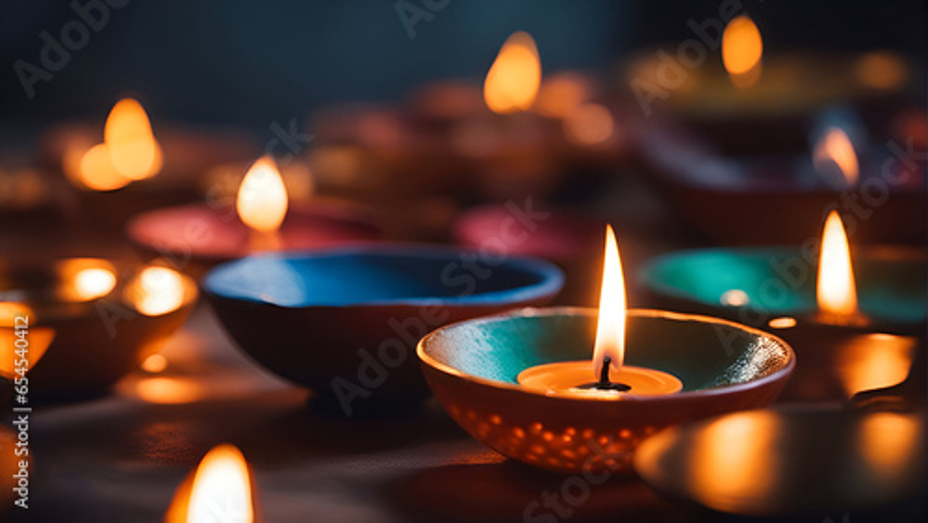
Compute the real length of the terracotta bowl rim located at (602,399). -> about 8.3 cm
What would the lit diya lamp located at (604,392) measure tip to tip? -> about 8.6 cm
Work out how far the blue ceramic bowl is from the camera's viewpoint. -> about 42.0 cm
